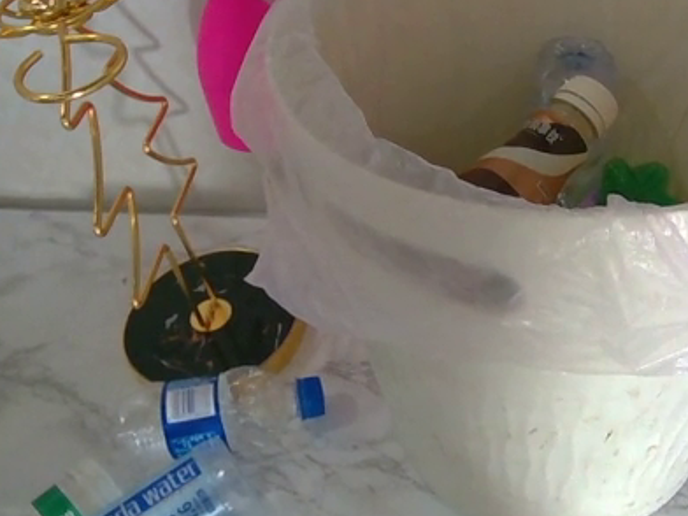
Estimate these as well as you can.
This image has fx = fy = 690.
1. Is the camera closer to the point at x=550, y=288 than to the point at x=109, y=9?
A) Yes
B) No
A)
2. Is the camera closer to the point at x=629, y=374 than to the point at x=422, y=451?
A) Yes
B) No
A)
3. Is the camera closer to the point at x=443, y=283 than to the point at x=60, y=450?
A) No
B) Yes
B)
4. Q: distance between the point at x=443, y=283 and the point at x=550, y=288?
A) 7.1 centimeters
B) 12.9 centimeters
C) 23.3 centimeters
D) 3.9 centimeters
D)
